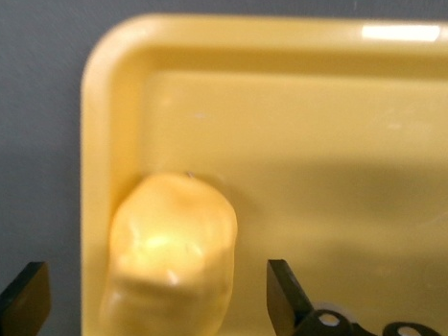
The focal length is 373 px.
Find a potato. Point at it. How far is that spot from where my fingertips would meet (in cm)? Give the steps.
Where the fingertips would meet: at (159, 285), depth ≈ 16.4 cm
Potato: at (170, 280), depth ≈ 16.2 cm
Forward = object depth - fingertip depth = 16.2 - 16.4 = -0.2 cm
Right of the fingertips ≈ 0.5 cm
Down from the fingertips ≈ -0.3 cm
Total distance = √(forward² + right² + down²) = √((-0.2)² + 0.5² + (-0.3)²) = 0.6 cm
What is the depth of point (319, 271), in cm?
21.3
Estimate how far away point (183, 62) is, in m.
0.200
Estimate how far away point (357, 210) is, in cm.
20.8
